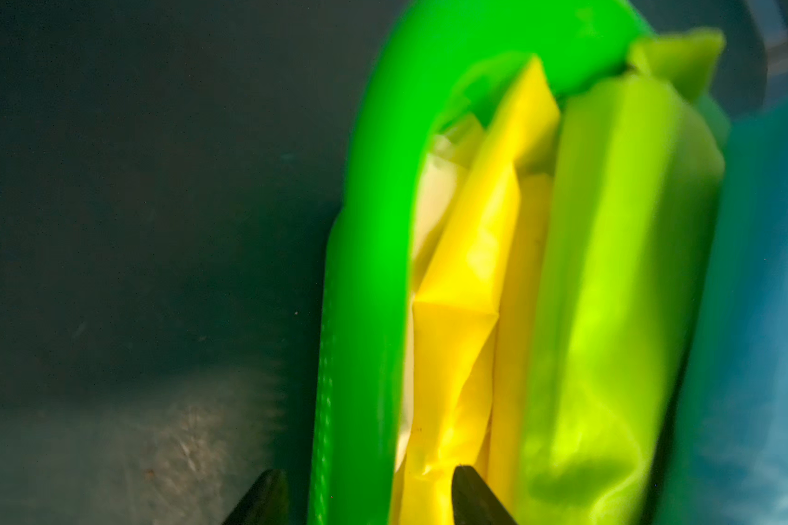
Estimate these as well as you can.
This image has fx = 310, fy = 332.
How would the gripper need to translate, in its own coordinates, for its tips to touch the lime raincoat near (607, 282)? right 6.8 cm, up 4.7 cm, forward 1.8 cm
